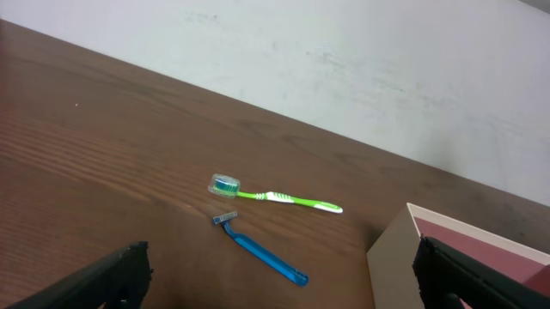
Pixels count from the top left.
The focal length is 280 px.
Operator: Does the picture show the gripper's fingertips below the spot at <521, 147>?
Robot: Yes.
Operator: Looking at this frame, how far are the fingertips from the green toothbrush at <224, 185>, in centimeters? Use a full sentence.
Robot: The distance from the fingertips to the green toothbrush at <224, 185> is 25.4 centimeters.
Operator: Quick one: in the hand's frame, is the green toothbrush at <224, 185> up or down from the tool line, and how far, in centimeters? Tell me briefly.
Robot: Shift 11.1 centimeters down.
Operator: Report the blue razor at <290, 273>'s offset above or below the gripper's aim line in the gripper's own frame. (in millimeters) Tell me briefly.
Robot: You'd move 158 millimeters down.
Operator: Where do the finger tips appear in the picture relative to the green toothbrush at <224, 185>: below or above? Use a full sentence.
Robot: In the picture, the finger tips are below the green toothbrush at <224, 185>.
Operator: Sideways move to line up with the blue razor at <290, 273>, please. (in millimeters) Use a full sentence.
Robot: With respect to the gripper tips, the lateral displacement of the blue razor at <290, 273> is 14 millimeters right.
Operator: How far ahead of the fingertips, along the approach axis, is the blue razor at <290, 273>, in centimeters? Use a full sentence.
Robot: Counting only the direction the gripper points, the blue razor at <290, 273> is ahead of the jaw tips by 12.9 centimeters.
